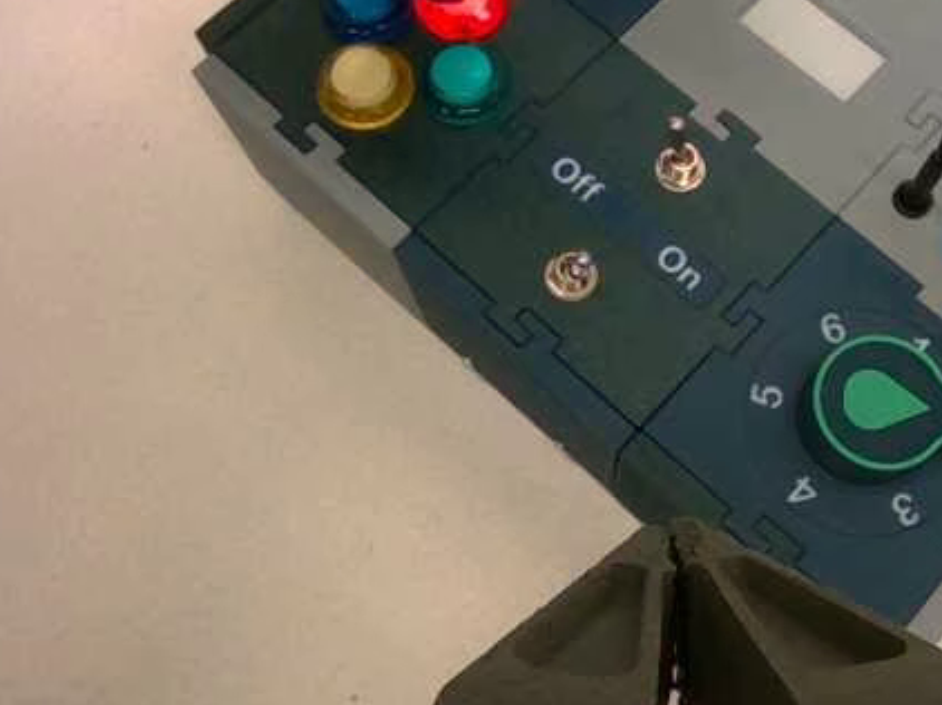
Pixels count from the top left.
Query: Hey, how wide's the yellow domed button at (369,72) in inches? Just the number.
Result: 1.2
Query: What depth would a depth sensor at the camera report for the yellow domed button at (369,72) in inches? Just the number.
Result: 12.6
